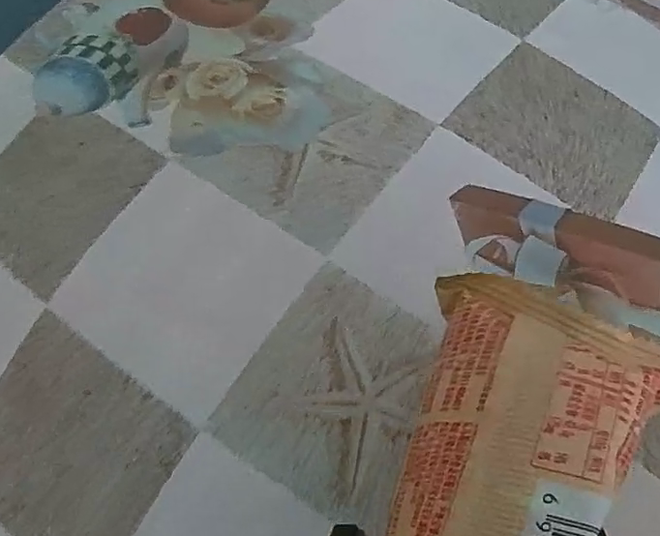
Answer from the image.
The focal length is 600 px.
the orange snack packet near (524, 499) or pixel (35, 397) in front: the orange snack packet near (524, 499)
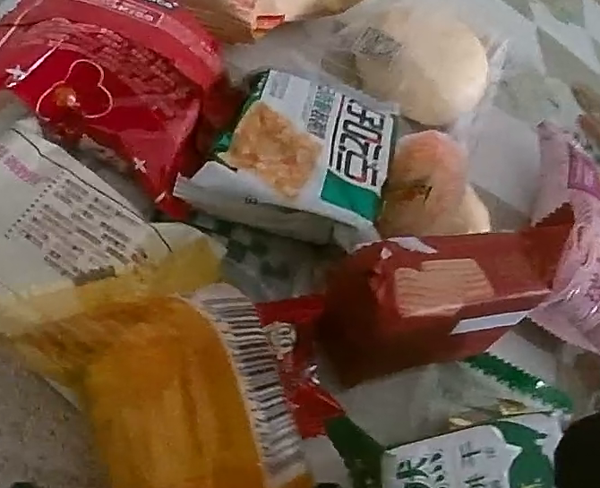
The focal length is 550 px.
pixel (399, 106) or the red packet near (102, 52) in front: the red packet near (102, 52)
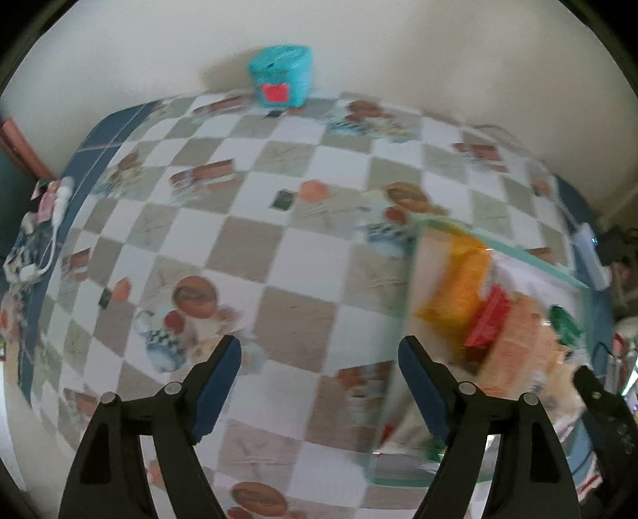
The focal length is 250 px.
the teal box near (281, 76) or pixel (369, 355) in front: pixel (369, 355)
